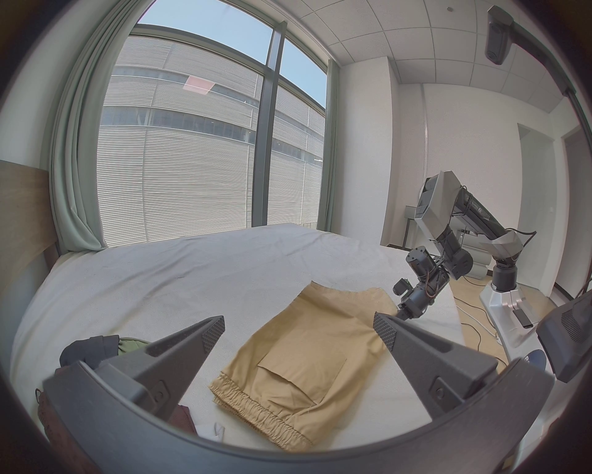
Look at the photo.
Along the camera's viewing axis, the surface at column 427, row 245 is 2.06 metres out.
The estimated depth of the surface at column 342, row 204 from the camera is 2.13 metres.
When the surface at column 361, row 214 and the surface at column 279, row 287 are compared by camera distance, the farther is the surface at column 361, row 214.
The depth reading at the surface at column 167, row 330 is 0.27 metres.
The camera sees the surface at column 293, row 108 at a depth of 1.63 metres.
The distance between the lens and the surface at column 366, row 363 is 0.23 metres.
